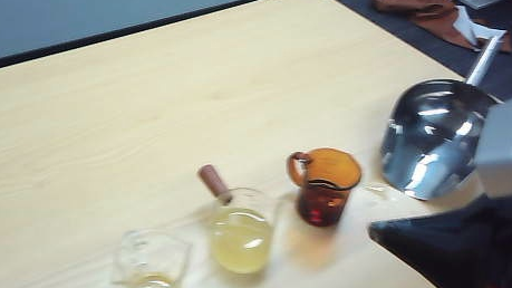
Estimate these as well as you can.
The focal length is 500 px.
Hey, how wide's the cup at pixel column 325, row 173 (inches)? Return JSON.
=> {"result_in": 2.3}
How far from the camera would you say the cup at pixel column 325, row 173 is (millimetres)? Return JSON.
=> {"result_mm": 510}
